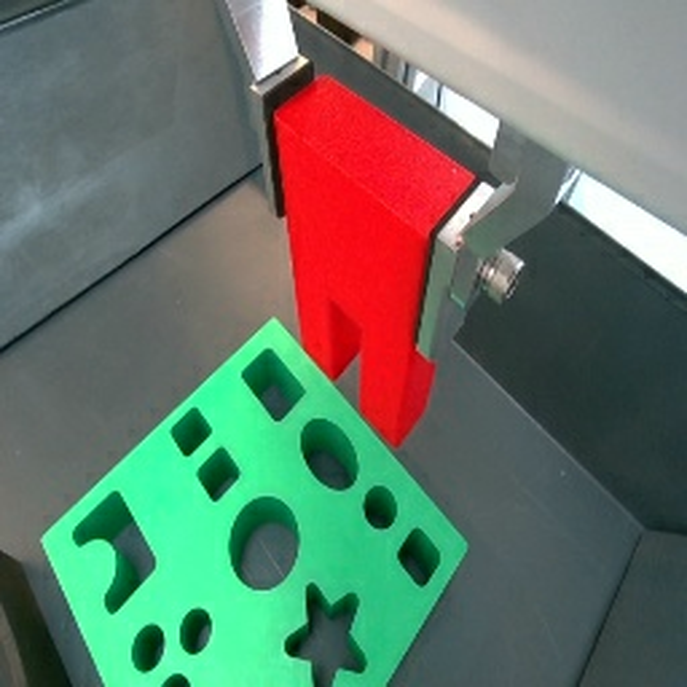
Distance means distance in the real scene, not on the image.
The spot at (411, 444) and the spot at (350, 132) sit about 0.318 m from each other.
A straight line from the spot at (167, 492) to the spot at (379, 183) would be 0.286 m long.
The photo places the spot at (186, 567) at a depth of 0.309 m.
From where the picture was taken, the spot at (291, 650) is about 0.314 m away.
The spot at (411, 444) sits 0.414 m from the camera.
